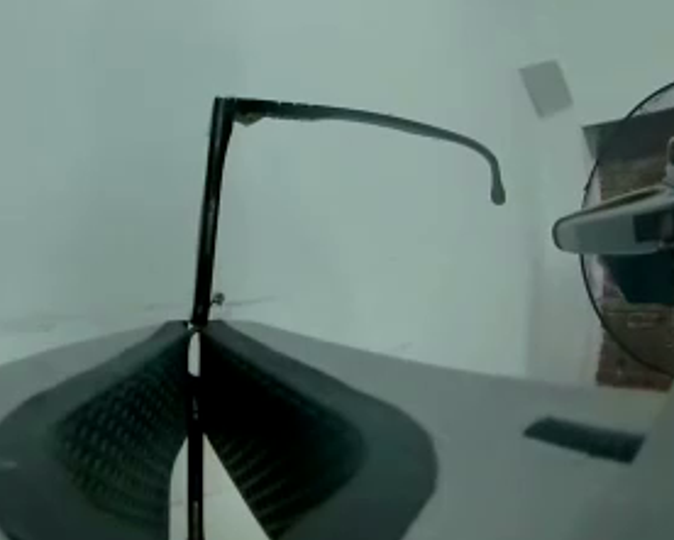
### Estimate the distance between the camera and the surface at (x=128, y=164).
14.9 inches

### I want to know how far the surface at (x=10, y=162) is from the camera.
10.9 inches

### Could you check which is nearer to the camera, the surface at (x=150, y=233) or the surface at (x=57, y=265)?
The surface at (x=57, y=265)

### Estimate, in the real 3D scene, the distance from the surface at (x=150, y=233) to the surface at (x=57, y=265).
4.7 inches

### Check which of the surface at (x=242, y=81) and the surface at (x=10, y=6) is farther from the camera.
The surface at (x=242, y=81)

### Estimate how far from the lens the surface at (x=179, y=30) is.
15.5 inches

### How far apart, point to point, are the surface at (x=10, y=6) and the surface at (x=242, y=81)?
13.5 inches

